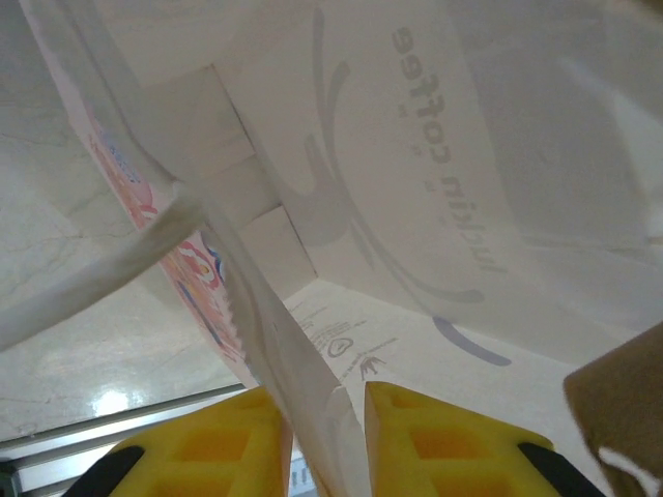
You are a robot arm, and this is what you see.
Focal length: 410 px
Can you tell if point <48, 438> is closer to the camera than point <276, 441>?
Nope.
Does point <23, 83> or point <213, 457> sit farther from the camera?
Point <23, 83>.
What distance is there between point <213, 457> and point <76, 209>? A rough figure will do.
Around 296 mm.
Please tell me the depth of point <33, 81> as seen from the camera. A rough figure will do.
Around 282 mm.
